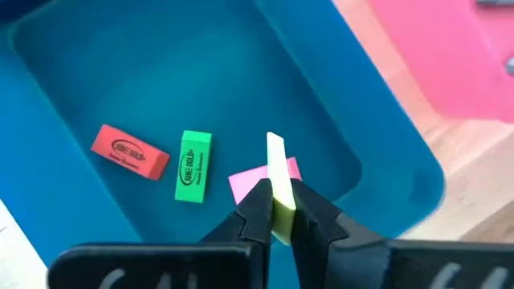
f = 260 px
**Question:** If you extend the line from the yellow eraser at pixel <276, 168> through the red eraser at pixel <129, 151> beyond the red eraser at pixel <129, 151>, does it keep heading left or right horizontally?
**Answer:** Left

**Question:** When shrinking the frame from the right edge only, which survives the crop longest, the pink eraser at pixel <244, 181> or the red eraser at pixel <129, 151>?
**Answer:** The red eraser

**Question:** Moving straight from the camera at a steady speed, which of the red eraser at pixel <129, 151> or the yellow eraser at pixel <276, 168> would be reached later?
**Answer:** The red eraser

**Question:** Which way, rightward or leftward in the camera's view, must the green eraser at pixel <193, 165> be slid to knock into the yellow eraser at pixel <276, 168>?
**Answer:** Rightward

